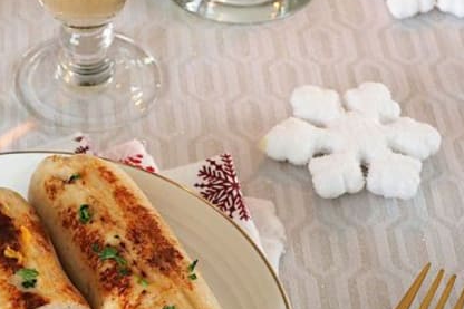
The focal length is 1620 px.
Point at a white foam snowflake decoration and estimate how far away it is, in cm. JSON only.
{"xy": [354, 141], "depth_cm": 70.1}
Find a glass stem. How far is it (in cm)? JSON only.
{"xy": [85, 55], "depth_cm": 74.7}
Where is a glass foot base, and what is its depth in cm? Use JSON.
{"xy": [234, 2], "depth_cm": 79.0}
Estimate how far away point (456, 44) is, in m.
0.77
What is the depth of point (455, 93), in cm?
74.7
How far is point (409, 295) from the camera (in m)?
0.64
